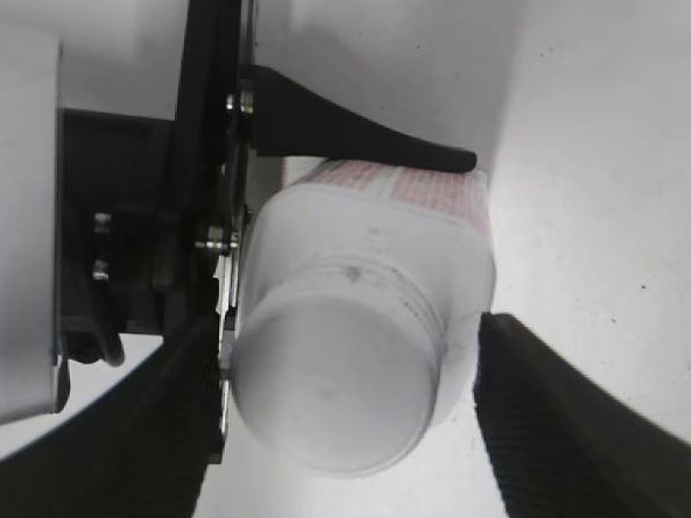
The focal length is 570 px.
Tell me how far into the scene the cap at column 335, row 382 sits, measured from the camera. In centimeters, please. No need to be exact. 10 cm
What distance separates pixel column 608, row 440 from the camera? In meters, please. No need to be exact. 0.07 m
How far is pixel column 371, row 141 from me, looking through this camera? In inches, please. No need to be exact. 6 in
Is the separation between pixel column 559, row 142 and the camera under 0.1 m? no
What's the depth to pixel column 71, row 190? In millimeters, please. 147 mm
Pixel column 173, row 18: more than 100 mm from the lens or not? yes
